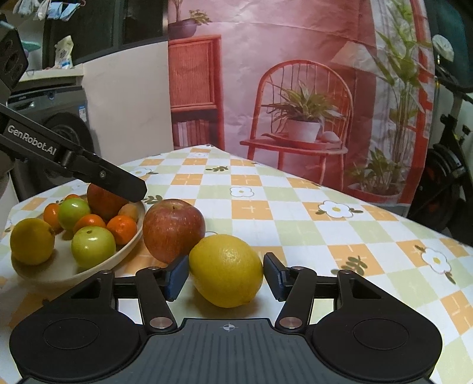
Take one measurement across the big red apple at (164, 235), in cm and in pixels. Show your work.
Actual size ≈ 5.9 cm
Endpoints: (149, 252), (192, 205)
Size in pixels = √((192 − 149)² + (252 − 205)²) = 64 px
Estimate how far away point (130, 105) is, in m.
1.05
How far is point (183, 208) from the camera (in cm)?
20.1
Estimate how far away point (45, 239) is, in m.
0.18
